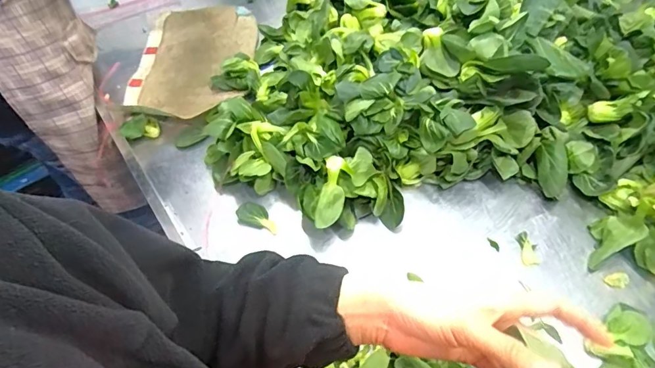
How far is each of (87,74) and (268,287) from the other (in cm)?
67.5

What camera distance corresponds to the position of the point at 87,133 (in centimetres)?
83.7

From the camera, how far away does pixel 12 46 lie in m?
0.698

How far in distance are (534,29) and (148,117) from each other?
66.6 centimetres

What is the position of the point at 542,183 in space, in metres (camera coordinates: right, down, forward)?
(0.321, 0.000, 0.655)

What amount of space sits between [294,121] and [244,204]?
15.4 centimetres

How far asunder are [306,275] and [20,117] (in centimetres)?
69.9

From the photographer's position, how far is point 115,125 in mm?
807

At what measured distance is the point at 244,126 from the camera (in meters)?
0.730

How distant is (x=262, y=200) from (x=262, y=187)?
0.083 feet

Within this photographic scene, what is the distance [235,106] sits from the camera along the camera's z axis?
2.483ft

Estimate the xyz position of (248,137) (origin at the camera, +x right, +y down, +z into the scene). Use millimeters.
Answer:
(-133, -78, 738)

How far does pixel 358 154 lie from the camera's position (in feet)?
2.235

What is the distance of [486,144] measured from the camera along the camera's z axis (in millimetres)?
676

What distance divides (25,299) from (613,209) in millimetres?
723

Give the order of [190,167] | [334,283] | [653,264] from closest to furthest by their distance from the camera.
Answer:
[334,283] → [653,264] → [190,167]

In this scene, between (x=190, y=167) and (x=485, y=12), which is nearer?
(x=485, y=12)

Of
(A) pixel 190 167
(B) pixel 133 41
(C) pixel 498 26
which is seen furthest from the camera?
(B) pixel 133 41

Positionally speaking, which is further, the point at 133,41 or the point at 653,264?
the point at 133,41

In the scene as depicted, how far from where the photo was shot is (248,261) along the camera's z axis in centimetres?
38.9

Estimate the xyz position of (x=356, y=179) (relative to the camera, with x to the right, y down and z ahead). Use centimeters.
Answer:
(4.3, -0.6, 65.6)

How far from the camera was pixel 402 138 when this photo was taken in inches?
25.96
